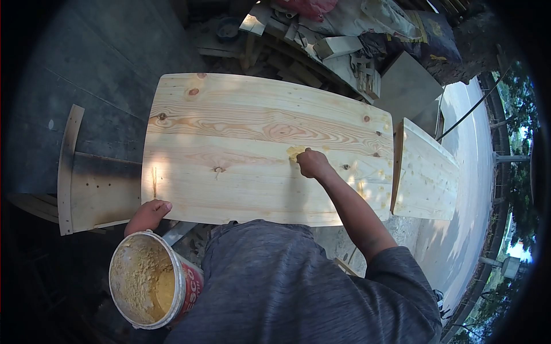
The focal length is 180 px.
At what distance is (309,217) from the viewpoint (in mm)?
696

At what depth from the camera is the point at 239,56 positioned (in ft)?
3.412

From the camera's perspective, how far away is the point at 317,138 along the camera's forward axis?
2.318ft

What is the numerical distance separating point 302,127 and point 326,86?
94.1 centimetres

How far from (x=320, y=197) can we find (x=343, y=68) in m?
0.835

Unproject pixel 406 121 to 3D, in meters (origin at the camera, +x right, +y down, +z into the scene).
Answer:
(0.827, -0.323, 0.850)

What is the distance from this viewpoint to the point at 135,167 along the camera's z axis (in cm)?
64.8

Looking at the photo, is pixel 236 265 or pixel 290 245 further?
pixel 290 245

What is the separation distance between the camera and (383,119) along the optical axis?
794 mm

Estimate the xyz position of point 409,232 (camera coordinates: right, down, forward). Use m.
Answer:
(2.088, 0.921, 2.029)

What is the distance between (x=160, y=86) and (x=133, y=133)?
0.338 meters

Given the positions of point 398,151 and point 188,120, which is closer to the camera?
point 188,120

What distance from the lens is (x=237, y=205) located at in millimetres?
635

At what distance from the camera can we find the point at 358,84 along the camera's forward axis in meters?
0.963

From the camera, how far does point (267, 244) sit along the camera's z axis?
32.2cm

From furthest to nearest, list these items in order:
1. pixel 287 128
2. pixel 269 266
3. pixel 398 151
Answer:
pixel 398 151, pixel 287 128, pixel 269 266

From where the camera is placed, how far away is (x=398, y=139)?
875 mm

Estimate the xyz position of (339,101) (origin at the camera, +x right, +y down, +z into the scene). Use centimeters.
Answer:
(29.4, -32.8, 72.9)

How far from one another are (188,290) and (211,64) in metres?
1.594

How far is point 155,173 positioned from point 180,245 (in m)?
1.050

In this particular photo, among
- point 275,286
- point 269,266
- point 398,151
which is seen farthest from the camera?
point 398,151

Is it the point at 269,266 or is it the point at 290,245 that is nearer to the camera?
the point at 269,266

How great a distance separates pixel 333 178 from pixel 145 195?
667mm
